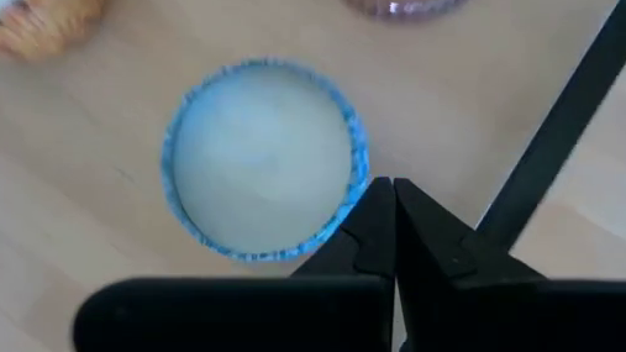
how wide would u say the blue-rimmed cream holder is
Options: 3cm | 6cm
6cm
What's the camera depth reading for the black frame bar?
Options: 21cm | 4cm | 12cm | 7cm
12cm
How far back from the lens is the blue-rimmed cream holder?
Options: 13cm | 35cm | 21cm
13cm
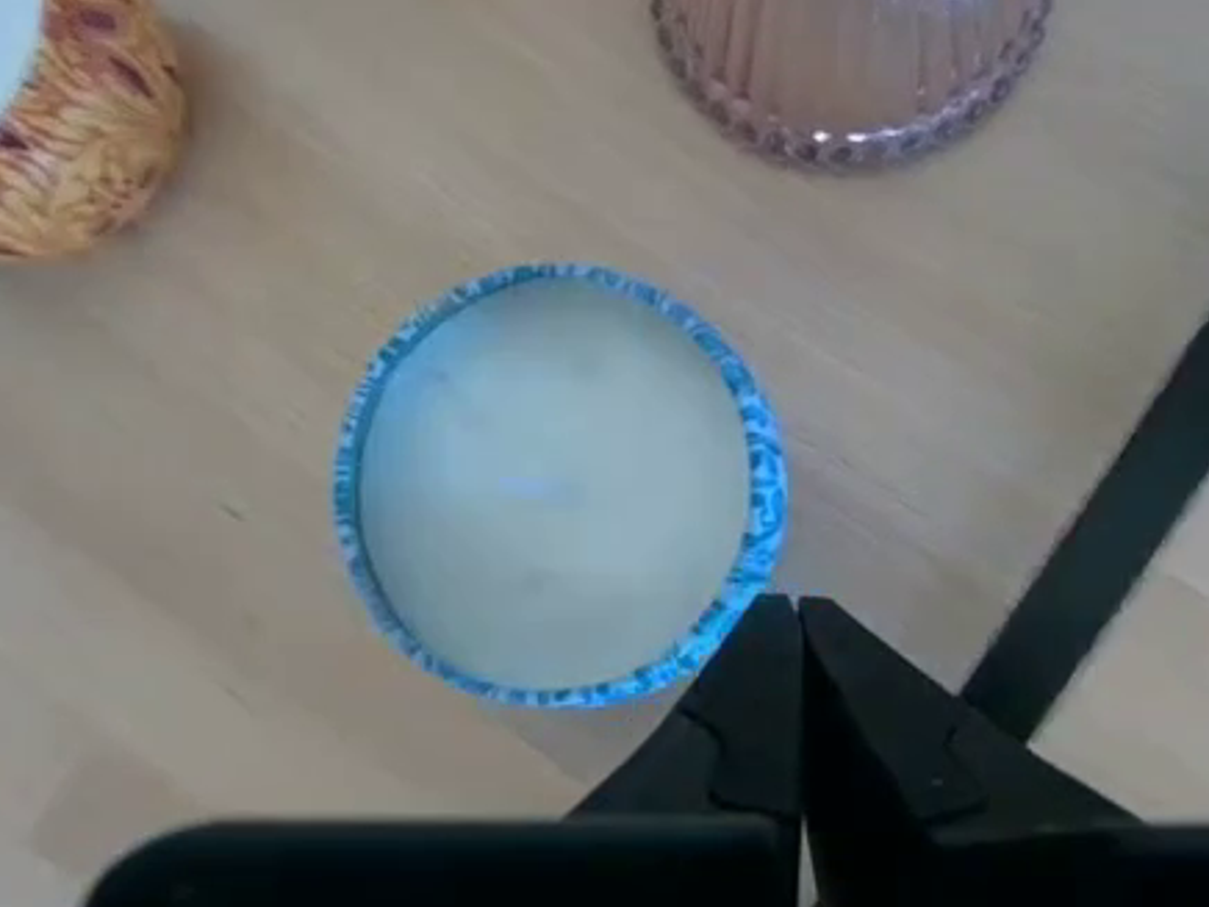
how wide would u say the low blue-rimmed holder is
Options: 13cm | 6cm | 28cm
6cm
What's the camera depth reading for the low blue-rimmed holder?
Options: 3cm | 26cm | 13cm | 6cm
13cm
